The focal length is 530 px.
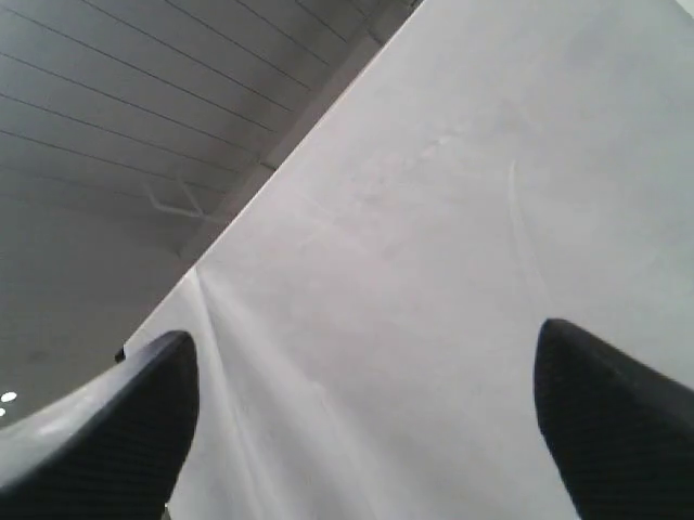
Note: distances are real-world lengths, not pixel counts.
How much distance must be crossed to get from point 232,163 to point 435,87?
2.721 metres

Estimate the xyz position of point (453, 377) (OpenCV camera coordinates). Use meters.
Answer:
(0.142, 0.183, 0.704)

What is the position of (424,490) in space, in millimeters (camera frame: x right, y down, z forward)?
(105, 336, 718)

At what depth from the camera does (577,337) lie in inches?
4.13

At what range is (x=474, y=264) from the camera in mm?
697

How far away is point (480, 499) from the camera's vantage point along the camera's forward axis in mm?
683

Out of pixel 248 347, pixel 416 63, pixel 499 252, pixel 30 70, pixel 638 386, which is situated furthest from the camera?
pixel 30 70

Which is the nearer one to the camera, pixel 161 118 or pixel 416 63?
pixel 416 63

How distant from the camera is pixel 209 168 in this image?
128.33 inches

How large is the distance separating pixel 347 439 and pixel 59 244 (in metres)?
2.662

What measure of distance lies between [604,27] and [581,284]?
303 millimetres

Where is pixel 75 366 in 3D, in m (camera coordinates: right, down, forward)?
(-1.740, 0.826, 3.471)

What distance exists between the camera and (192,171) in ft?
10.505

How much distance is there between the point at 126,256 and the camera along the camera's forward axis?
10.691 feet

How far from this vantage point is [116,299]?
3.397m

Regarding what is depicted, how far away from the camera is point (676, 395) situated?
0.082 meters

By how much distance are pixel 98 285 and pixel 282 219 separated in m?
2.776

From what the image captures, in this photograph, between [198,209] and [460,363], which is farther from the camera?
[198,209]

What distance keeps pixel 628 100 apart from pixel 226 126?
2717 mm

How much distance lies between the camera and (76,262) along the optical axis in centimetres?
305.1

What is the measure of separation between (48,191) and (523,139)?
2685 mm

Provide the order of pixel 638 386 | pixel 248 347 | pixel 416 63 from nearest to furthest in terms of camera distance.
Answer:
pixel 638 386 → pixel 416 63 → pixel 248 347

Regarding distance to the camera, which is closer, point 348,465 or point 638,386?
point 638,386
